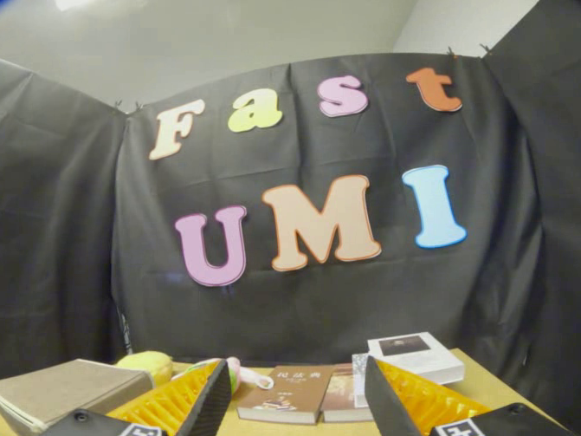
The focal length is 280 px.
<question>is the brown book at pixel column 289, row 394 nearer to camera compared to the spot at pixel column 224, row 242
A: No
B: Yes</question>
<answer>B</answer>
<question>the depth at the yellow-green toy at pixel column 149, row 361?
A: 39.2 centimetres
B: 62.3 centimetres
C: 99.0 centimetres
D: 24.7 centimetres</question>
<answer>B</answer>
<question>Please report the distance between the lens and the white book at pixel column 416, row 356.
A: 5.5 centimetres
B: 22.8 centimetres
C: 46.3 centimetres
D: 11.2 centimetres</question>
<answer>C</answer>
<question>At what distance from the camera does the spot at pixel column 272, row 100 appear?
A: 230.3 centimetres
B: 60.6 centimetres
C: 118.1 centimetres</question>
<answer>C</answer>
